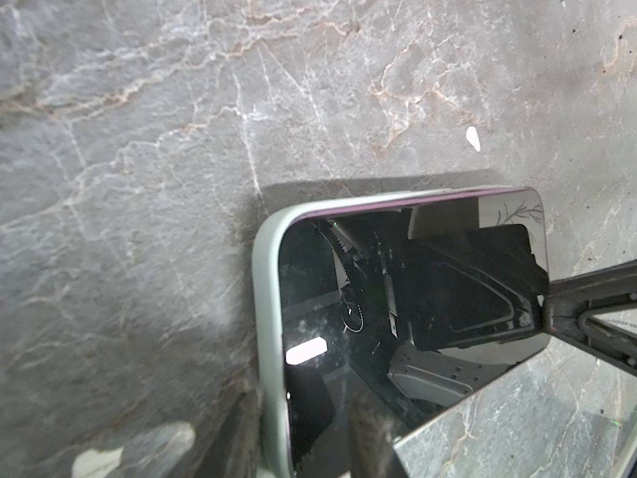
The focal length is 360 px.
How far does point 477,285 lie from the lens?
14.7 centimetres

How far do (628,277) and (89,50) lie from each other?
0.20 meters

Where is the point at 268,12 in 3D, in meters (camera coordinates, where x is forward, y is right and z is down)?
(0.104, -0.015, -0.065)

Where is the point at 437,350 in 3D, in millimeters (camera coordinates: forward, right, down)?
(134, 41, 36)

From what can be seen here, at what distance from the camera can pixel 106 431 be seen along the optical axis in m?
0.08

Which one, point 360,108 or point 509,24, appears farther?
point 509,24

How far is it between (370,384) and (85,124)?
0.10m

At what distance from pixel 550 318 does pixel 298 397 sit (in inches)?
5.12

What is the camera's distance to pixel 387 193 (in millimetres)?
137

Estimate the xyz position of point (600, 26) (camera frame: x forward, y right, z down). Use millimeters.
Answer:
(297, 231, -165)

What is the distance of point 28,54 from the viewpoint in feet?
0.23

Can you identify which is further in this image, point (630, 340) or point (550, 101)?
point (550, 101)

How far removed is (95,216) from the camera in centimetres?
7.8

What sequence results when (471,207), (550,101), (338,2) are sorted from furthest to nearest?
1. (550,101)
2. (471,207)
3. (338,2)

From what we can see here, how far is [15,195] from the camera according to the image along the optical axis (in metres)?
0.07

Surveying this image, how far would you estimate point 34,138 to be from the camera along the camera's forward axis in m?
0.07

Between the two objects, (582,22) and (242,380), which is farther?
(582,22)

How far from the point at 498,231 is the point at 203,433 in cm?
13.0

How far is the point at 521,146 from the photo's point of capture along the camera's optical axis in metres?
0.21

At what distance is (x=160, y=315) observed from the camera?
0.09 meters

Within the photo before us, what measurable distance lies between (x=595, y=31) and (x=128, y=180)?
14.44 inches

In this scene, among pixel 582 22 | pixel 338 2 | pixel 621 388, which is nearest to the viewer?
pixel 338 2

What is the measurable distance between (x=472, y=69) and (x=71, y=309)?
0.19 meters
